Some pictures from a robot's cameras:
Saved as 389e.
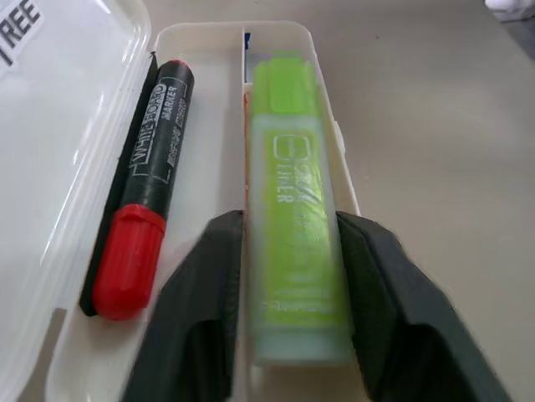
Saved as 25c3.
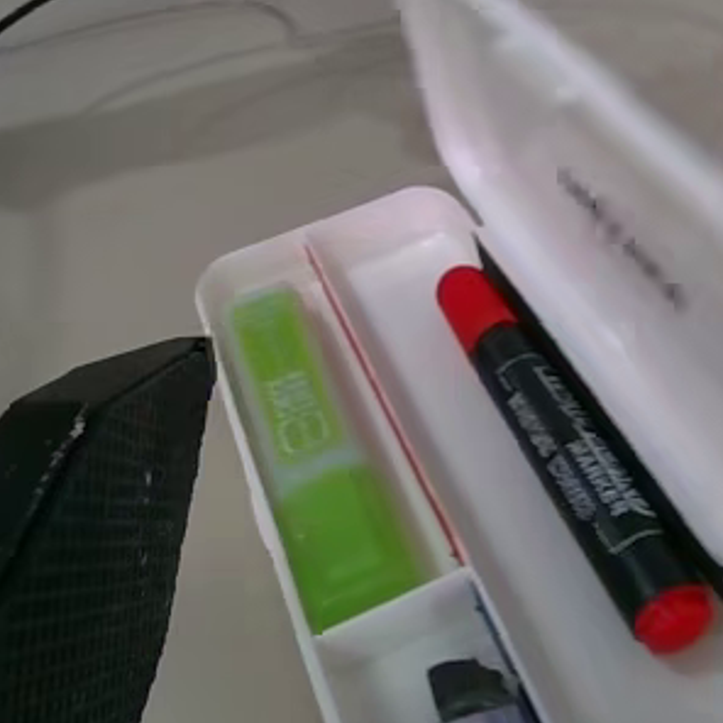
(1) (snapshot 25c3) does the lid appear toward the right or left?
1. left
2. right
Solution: 2
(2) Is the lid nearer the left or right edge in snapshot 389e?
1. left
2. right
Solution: 1
